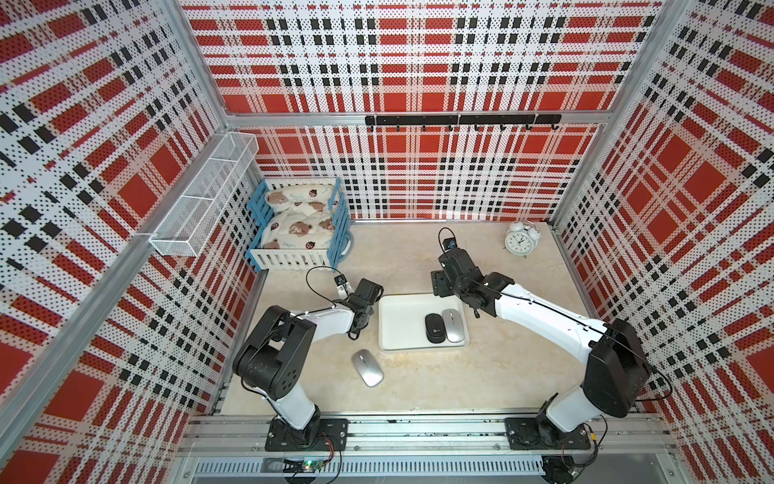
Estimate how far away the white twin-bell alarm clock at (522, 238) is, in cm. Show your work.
Edges: (516, 256), (528, 221)
Physical size ≈ 13.9 cm
Apparent size = √((528 - 516)² + (256 - 221)²) = 37 px
Focal length ≈ 300 px
Depth = focal length · physical size / apparent size = 300 · 13.9 / 37 = 112.7 cm
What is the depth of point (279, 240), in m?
1.078
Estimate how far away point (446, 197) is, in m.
1.216
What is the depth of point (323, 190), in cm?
107.9
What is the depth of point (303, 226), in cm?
109.1
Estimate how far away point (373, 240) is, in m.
1.169
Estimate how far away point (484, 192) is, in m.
1.183
